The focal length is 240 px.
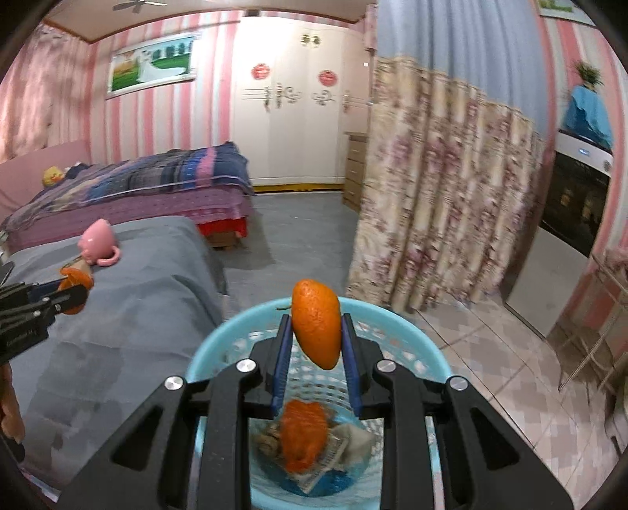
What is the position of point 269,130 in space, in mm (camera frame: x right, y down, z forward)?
(-483, -1370, 2322)

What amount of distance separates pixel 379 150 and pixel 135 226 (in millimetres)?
697

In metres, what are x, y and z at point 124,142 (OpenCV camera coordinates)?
(-2.533, -1.534, 2.185)

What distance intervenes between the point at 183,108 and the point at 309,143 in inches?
67.96

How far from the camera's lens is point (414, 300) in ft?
3.089

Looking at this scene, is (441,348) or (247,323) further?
(441,348)

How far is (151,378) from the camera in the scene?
17.6cm

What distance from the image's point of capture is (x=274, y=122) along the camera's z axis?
90.32 inches

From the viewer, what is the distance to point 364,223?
78.2 centimetres

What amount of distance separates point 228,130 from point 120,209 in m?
2.173

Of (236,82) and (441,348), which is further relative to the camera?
(236,82)

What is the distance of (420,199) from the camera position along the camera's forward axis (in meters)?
0.723

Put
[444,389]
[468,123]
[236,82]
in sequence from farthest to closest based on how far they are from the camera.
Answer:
[236,82]
[468,123]
[444,389]

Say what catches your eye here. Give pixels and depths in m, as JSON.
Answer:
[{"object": "basket", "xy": [220, 353], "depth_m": 0.226}, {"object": "bed", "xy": [137, 188], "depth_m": 1.006}, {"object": "floral curtain", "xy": [436, 196], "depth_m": 0.728}, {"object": "orange peel", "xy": [304, 436], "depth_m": 0.264}]

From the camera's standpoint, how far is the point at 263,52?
1844mm

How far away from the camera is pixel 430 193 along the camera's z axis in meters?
0.708

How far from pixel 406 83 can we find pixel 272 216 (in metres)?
1.593

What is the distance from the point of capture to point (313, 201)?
239.1 centimetres
